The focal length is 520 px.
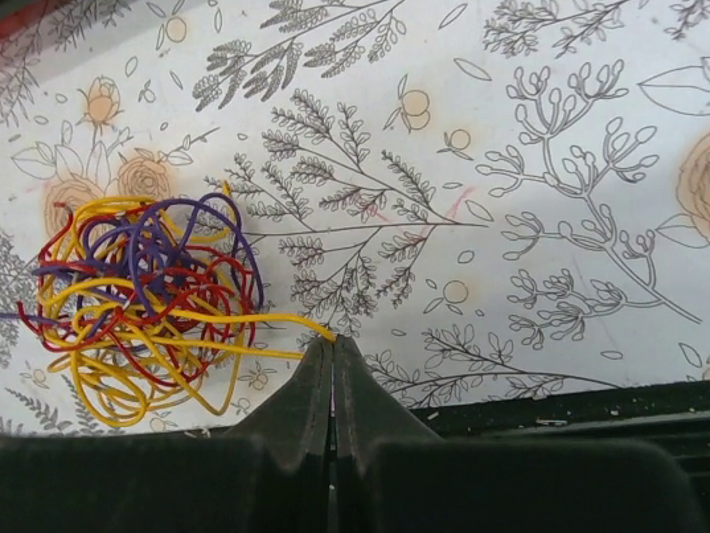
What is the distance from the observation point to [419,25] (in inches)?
7.05

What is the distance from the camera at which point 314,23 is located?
18.8 cm

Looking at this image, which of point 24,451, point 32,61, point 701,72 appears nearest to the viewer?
point 24,451

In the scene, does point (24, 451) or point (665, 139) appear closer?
point (24, 451)

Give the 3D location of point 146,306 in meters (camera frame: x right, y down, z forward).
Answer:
(-0.075, 0.014, 0.183)

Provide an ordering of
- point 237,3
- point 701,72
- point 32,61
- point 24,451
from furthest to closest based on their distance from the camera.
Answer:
1. point 32,61
2. point 237,3
3. point 701,72
4. point 24,451

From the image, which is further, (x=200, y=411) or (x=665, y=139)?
(x=200, y=411)

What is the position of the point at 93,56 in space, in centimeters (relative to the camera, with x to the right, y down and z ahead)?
(-11.0, -8.8, 21.5)

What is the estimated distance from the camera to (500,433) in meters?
0.203

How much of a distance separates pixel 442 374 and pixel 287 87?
4.91 inches

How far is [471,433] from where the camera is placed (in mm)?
206

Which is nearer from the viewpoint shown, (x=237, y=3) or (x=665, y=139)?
(x=665, y=139)

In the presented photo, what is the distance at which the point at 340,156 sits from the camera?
0.196 meters

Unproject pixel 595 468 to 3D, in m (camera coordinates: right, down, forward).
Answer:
(0.015, 0.013, 0.032)

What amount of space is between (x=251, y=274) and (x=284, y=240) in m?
0.021

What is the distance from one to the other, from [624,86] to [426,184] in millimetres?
69

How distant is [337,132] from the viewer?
7.65 inches

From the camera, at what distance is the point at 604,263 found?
0.179m

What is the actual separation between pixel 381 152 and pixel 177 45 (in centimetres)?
9.2

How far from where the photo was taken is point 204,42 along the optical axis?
20.1 centimetres

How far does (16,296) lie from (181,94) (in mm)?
141

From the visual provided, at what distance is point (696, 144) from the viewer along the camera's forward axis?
165 millimetres

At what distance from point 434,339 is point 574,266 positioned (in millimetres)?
57
